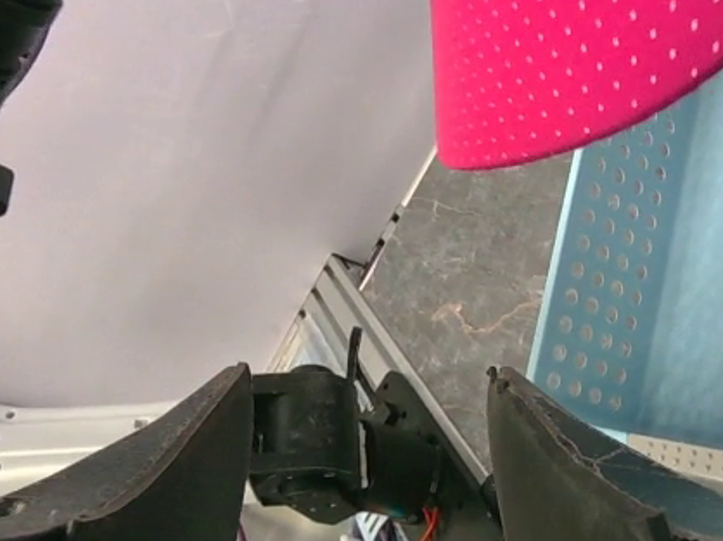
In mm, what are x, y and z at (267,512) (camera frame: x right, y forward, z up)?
(-95, 667, -244)

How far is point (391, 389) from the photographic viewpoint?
21.79 inches

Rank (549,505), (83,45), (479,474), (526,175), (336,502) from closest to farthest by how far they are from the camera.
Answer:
1. (549,505)
2. (336,502)
3. (479,474)
4. (526,175)
5. (83,45)

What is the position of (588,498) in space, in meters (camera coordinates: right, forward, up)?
(0.027, 0.078, -0.027)

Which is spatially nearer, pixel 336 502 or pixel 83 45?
pixel 336 502

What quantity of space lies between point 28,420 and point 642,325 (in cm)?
36.7

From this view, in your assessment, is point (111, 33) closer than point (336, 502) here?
No

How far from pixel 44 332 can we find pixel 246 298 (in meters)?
0.202

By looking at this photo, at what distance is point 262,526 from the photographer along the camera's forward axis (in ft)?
2.194

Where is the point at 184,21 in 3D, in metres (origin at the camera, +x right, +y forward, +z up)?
(-0.151, 0.591, 0.211)

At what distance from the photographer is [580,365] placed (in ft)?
1.129

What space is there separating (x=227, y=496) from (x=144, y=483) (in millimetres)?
40

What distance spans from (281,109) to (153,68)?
11.9cm

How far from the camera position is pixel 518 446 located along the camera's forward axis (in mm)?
115

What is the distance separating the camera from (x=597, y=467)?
0.088 m

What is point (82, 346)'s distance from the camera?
68.9cm

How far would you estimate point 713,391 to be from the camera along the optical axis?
0.332 m

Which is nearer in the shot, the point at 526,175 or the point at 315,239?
the point at 526,175

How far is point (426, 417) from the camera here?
50.5 cm

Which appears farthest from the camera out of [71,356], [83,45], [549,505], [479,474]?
[71,356]

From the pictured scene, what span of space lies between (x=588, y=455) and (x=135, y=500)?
6.0 cm

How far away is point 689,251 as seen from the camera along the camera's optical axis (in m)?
0.372

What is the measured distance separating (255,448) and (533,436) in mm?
314
